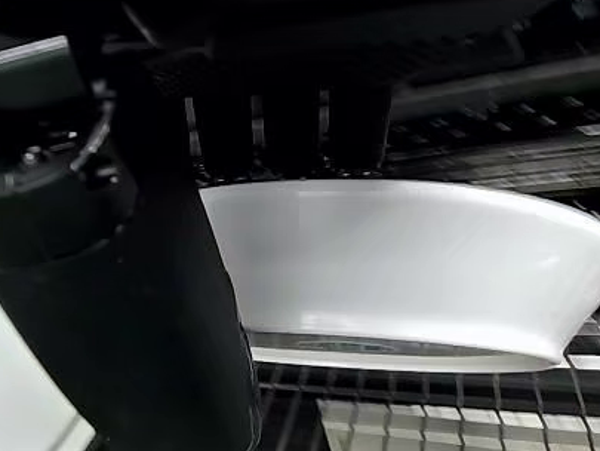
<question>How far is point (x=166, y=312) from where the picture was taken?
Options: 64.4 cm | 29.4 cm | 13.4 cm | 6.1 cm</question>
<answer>6.1 cm</answer>
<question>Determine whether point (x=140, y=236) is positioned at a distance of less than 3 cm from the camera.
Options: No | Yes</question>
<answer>No</answer>
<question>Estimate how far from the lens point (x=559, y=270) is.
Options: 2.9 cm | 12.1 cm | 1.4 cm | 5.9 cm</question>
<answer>12.1 cm</answer>
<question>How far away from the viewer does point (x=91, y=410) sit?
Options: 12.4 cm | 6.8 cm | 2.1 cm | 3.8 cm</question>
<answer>6.8 cm</answer>
